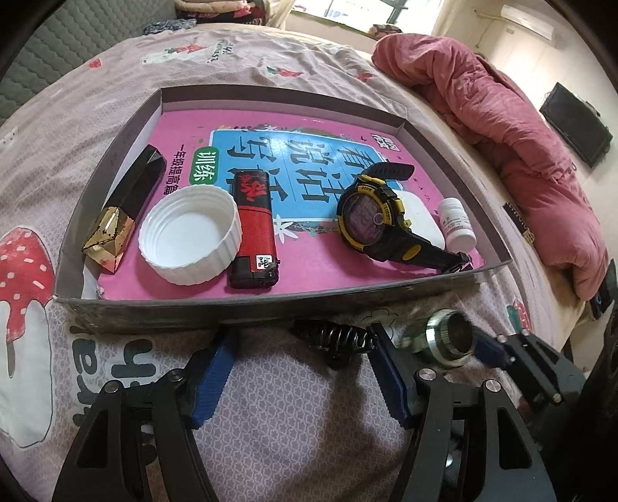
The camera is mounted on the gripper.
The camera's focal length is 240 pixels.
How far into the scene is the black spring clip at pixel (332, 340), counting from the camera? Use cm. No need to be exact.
Somewhere near 11 cm.
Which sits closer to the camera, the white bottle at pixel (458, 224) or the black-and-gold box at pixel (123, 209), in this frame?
It's the black-and-gold box.
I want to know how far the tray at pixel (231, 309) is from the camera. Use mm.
Roughly 84 mm from the viewpoint.
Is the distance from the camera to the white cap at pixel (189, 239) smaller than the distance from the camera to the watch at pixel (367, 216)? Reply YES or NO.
YES
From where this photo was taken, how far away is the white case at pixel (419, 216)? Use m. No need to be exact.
Approximately 0.15 m.
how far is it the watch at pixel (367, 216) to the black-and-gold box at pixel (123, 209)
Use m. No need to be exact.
About 0.13 m, straight-line.
